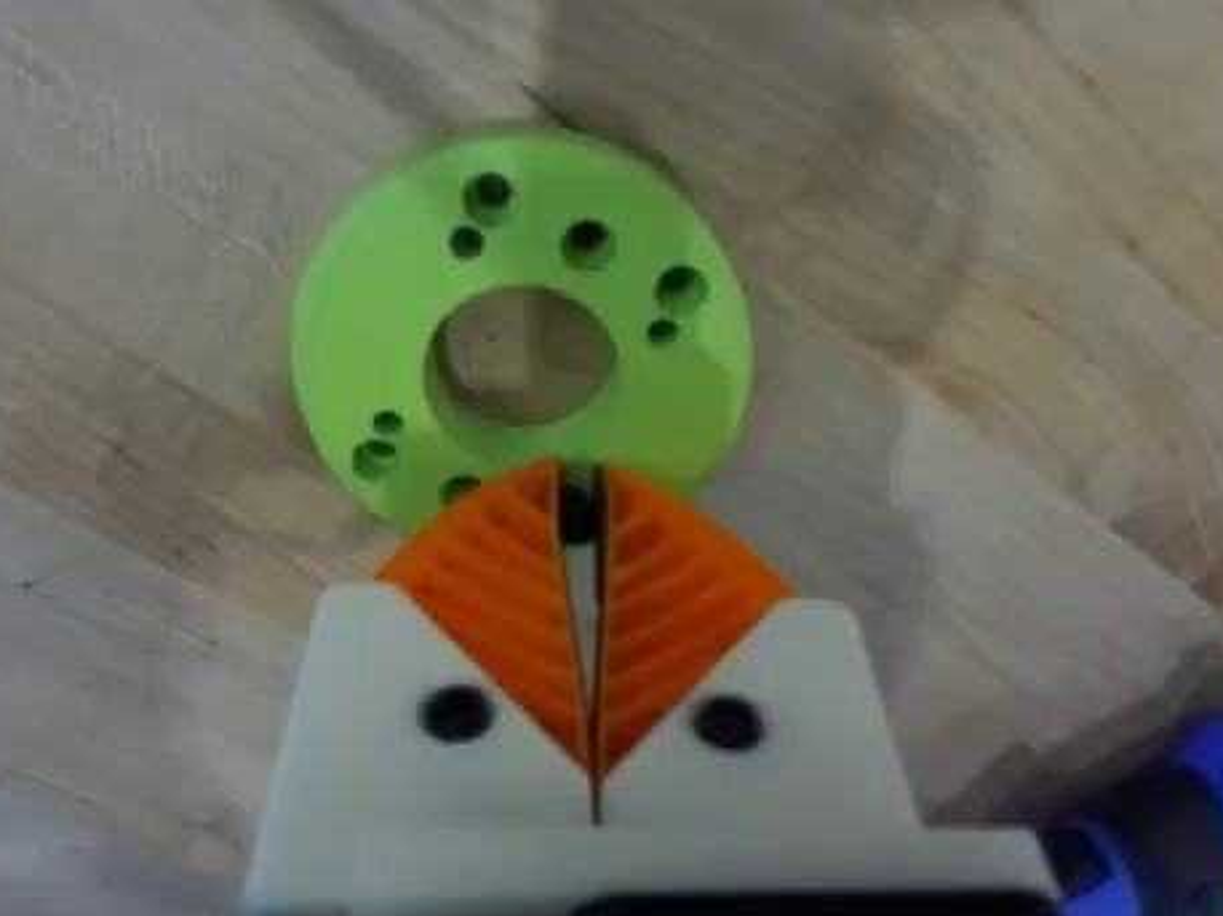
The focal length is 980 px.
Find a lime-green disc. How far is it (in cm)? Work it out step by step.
Position in the image: (522, 209)
Opposite edges: (292, 352), (742, 291)
Size in pixels = √((742 - 292)² + (352 - 291)²) = 454 px
Actual size ≈ 8.5 cm
Distance = focal length × actual size / size in pixels = 980 × 8.5 / 454 = 18.3 cm
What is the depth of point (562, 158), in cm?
16.9
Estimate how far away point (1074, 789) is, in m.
0.27
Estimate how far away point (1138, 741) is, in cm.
26.6
